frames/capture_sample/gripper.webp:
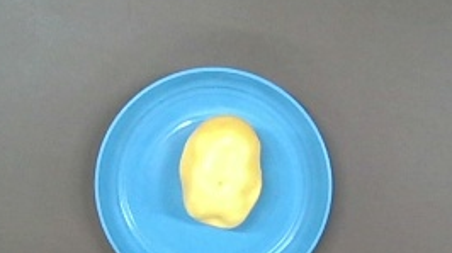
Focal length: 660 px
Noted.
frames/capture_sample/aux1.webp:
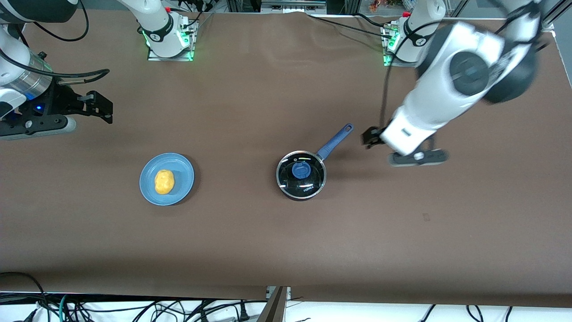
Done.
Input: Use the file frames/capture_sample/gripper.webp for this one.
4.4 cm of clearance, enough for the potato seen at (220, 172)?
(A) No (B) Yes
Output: A
